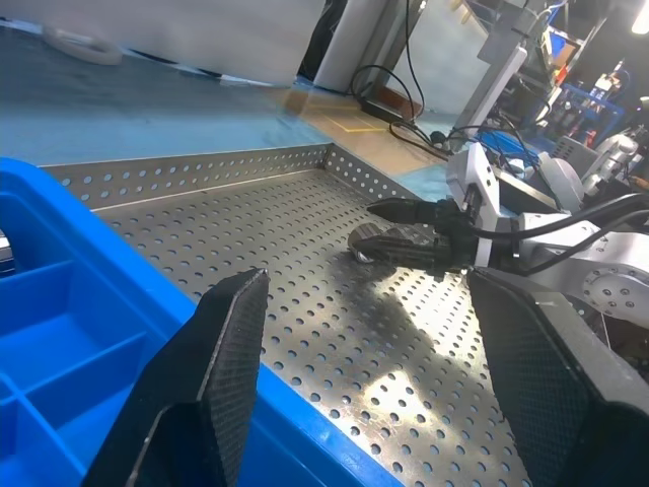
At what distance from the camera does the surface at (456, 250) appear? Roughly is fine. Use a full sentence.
From the lens, the surface at (456, 250) is about 34cm away.
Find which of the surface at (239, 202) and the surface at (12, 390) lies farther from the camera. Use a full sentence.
Of the surface at (239, 202) and the surface at (12, 390), the more remote from the camera is the surface at (239, 202).
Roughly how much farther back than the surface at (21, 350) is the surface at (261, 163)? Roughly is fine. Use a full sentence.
Measured from the camera, the surface at (261, 163) sits behind the surface at (21, 350) by 26cm.
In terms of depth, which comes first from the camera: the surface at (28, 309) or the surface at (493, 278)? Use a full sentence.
The surface at (28, 309) and the surface at (493, 278) differ in depth, and the closer of them is the surface at (493, 278).
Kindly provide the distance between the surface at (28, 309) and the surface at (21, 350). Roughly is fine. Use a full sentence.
A string stretched from the surface at (28, 309) to the surface at (21, 350) would measure 2cm.
